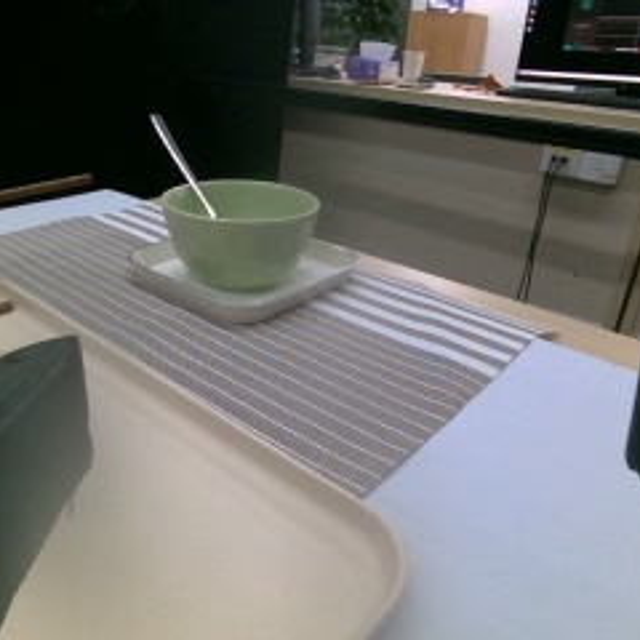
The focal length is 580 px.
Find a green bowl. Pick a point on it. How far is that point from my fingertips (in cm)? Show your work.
Where the fingertips would meet: pixel (352, 352), depth ≈ 11.2 cm
Green bowl: pixel (241, 249), depth ≈ 40.9 cm
Forward = object depth - fingertip depth = 40.9 - 11.2 = 29.7 cm
Right of the fingertips ≈ -5.4 cm
Down from the fingertips ≈ -5.6 cm
Distance = sqrt(forward^2 + right^2 + down^2) = sqrt(29.7^2 + (-5.4)^2 + (-5.6)^2) = 30.7 cm
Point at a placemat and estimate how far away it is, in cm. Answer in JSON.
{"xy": [350, 374], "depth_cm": 35.3}
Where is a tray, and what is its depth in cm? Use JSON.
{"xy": [214, 545], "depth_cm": 22.7}
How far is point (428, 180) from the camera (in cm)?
161.2
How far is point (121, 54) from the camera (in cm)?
106.8
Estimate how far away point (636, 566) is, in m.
0.229
